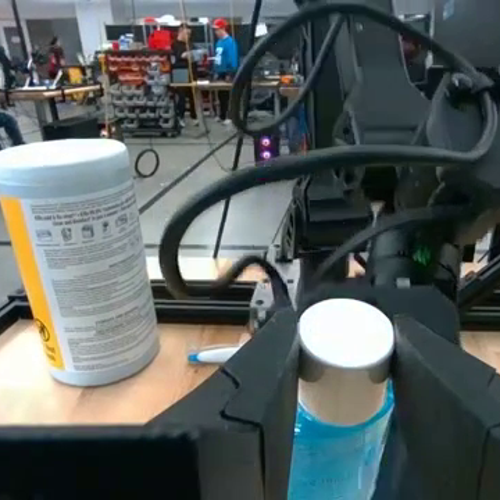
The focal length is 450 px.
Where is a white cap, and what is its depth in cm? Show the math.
Pixel: (346, 331)
Edges: (346, 299), (346, 425)
Apparent size = 425 - 299 = 126 px
Real size ~ 2.9 cm
Depth = focal length * real size / apparent size = 450 * 2.9 / 126 = 10.4 cm
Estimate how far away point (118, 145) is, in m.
0.397
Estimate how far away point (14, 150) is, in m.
0.372
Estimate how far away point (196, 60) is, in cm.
548.4
